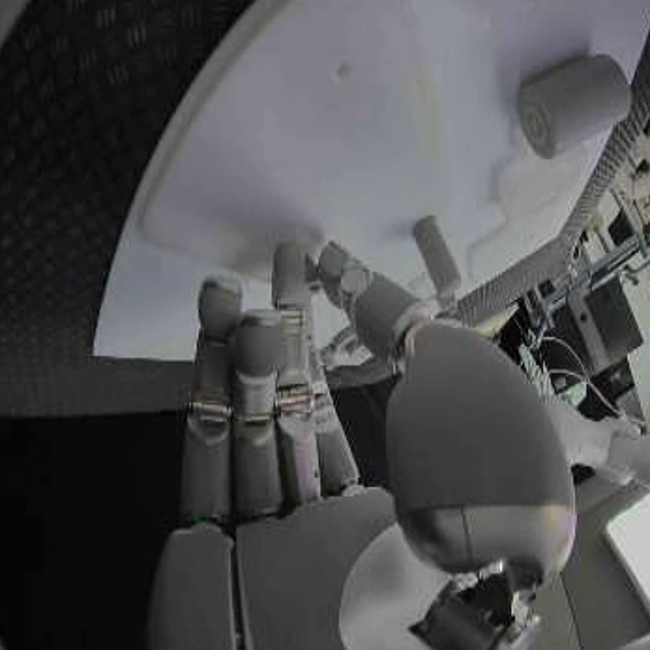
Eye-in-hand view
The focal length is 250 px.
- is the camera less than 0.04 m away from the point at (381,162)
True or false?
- False
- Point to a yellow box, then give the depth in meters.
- I don't see a yellow box.
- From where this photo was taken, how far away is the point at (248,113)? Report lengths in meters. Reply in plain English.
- The estimated depth of the point at (248,113) from the camera is 0.065 m.
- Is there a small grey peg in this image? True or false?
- True
